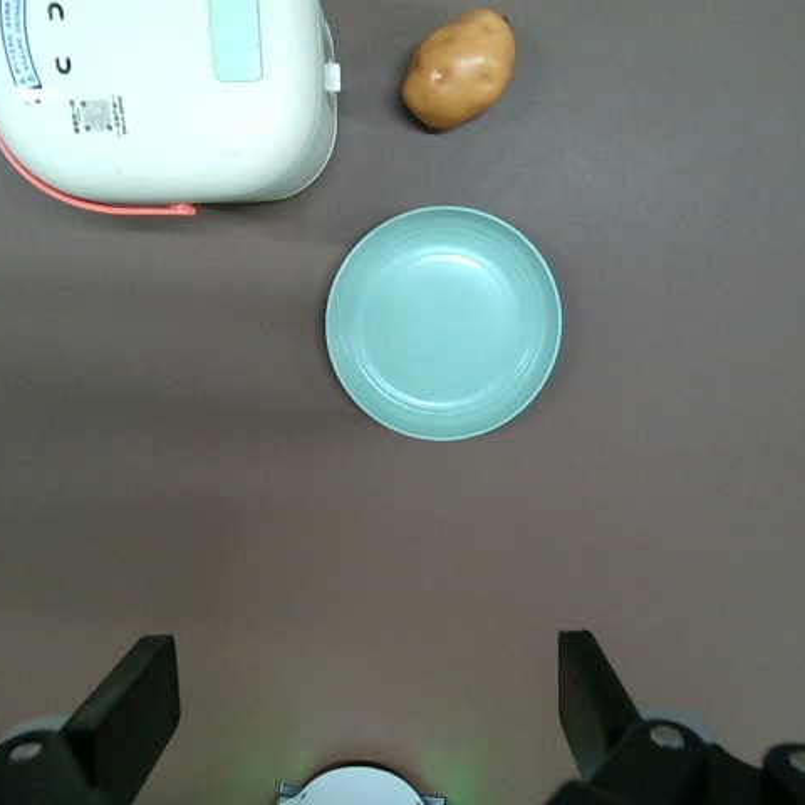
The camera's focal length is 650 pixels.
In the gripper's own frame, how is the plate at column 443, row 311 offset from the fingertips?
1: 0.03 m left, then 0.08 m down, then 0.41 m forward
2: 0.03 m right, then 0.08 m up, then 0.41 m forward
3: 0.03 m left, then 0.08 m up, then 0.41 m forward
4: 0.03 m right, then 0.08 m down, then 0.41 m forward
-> 2: 0.03 m right, then 0.08 m up, then 0.41 m forward
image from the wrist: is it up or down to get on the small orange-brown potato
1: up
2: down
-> 1: up
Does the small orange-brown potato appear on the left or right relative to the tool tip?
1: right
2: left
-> 1: right
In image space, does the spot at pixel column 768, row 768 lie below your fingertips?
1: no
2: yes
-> 2: yes
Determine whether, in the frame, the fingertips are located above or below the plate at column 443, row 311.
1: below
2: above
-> 1: below
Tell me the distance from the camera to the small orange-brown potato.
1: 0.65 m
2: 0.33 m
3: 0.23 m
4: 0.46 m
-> 4: 0.46 m
